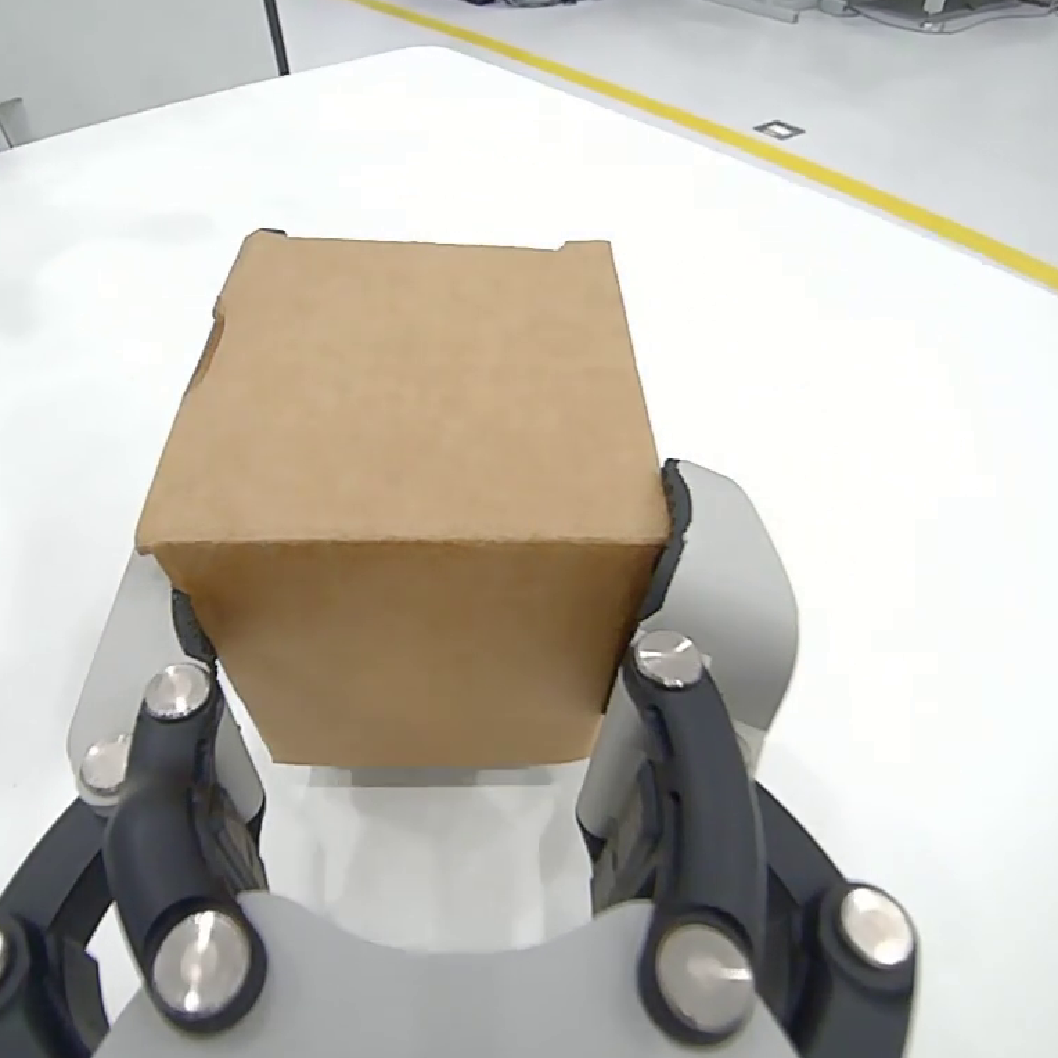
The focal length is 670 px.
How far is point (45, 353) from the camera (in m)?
0.309
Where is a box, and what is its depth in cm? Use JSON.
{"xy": [405, 508], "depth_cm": 9.7}
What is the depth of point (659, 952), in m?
0.061
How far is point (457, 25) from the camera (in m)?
2.788
